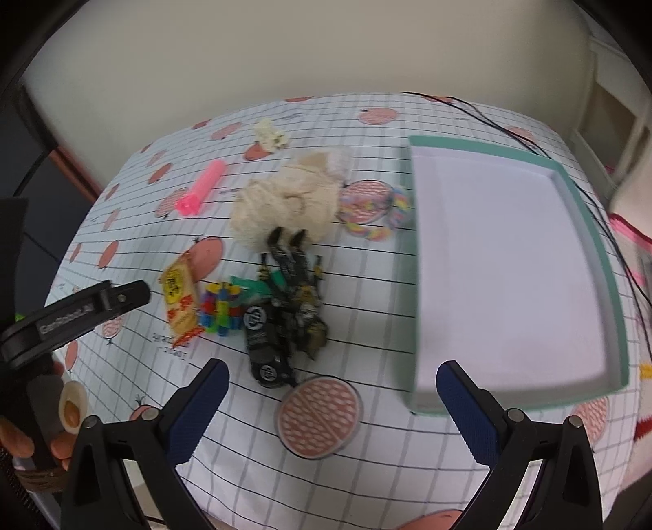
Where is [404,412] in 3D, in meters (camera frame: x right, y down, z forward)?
(0.054, 0.092, 0.162)

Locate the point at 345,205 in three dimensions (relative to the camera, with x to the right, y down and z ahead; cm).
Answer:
(1.6, -8.8, 26.0)

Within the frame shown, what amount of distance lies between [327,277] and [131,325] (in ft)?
0.88

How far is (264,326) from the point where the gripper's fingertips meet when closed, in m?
0.07

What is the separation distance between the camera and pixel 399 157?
283 mm

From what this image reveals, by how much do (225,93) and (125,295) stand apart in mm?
639

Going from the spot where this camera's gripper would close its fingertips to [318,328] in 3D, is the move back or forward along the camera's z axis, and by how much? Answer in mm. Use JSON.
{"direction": "forward", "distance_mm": 50}

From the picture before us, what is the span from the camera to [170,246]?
0.29 metres

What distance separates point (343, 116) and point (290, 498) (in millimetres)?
515

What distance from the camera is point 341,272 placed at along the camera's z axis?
224 millimetres

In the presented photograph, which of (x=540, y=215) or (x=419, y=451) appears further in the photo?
(x=540, y=215)

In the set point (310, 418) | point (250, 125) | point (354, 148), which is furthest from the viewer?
point (250, 125)

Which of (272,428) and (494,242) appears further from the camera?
(494,242)

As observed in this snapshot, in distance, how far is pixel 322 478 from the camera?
149mm

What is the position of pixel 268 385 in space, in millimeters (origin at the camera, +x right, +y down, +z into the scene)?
(-47, 75, 178)

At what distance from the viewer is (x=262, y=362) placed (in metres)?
0.18

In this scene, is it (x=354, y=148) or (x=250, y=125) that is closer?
(x=354, y=148)

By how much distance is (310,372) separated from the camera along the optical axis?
0.622ft

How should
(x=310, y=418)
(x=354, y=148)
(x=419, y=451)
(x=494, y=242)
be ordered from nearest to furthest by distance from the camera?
1. (x=419, y=451)
2. (x=310, y=418)
3. (x=494, y=242)
4. (x=354, y=148)

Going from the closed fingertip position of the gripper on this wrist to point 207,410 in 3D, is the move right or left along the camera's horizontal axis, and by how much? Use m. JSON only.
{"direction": "left", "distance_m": 0.049}

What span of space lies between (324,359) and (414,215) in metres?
0.15

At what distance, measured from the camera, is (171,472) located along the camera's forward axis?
40 millimetres

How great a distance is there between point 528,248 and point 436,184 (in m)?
0.12

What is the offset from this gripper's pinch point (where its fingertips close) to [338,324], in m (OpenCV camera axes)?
(0.005, -0.006, 0.074)

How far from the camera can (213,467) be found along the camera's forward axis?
0.16 meters

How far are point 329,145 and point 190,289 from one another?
0.27 meters

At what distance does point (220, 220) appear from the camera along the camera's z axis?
0.29 meters
